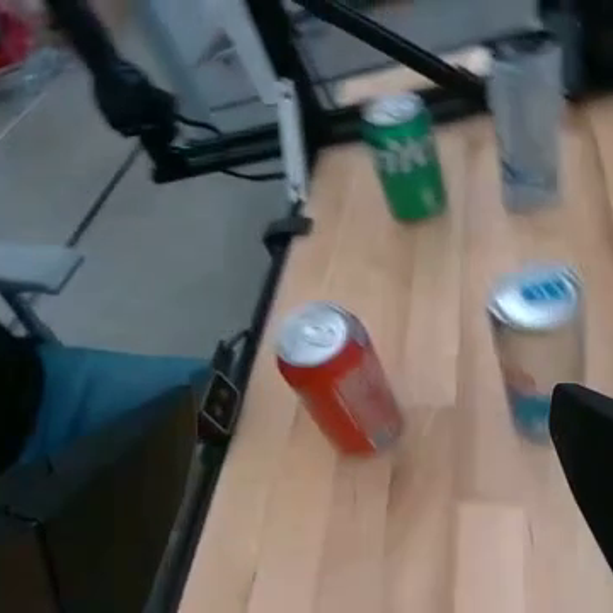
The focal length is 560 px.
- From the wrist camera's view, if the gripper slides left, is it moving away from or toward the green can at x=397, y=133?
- away from
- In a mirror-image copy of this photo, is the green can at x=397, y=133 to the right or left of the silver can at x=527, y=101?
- right
